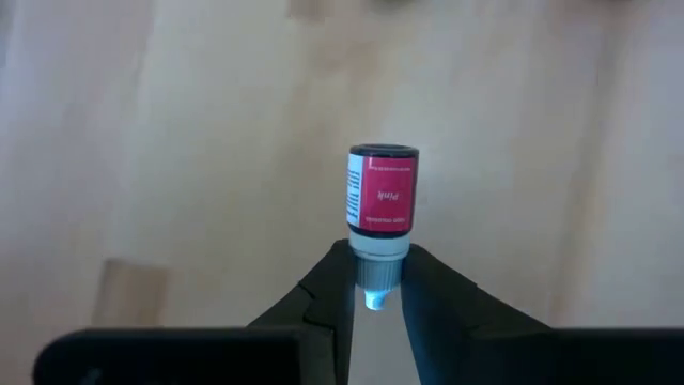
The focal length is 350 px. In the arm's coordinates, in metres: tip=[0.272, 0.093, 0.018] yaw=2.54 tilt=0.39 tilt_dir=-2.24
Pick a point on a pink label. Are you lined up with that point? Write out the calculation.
Pink label: pixel (388, 174)
Where the gripper would land: (377, 256)
Offset right in the image ≈ 0.000 m
Offset up in the image ≈ 0.023 m
Image right, in the arm's axes = (cos(yaw), sin(yaw)) = (cos(2.54), sin(2.54)) = (-0.824, 0.566)
Image up, in the arm's axes = (-sin(yaw), cos(yaw)) = (-0.566, -0.824)
Move = offset right · image right + offset up · image up = 0.000 · (-0.824, 0.566) + 0.023 · (-0.566, -0.824) = (-0.013, -0.019) m
New position = tip + move = (0.272, 0.093) + (-0.013, -0.019) = (0.259, 0.074) m
Length of the move = √((-0.013)² + (-0.019)²) = 0.023 m
Lined up (within 0.02 m)? 0.023 ≥ 0.02, so no
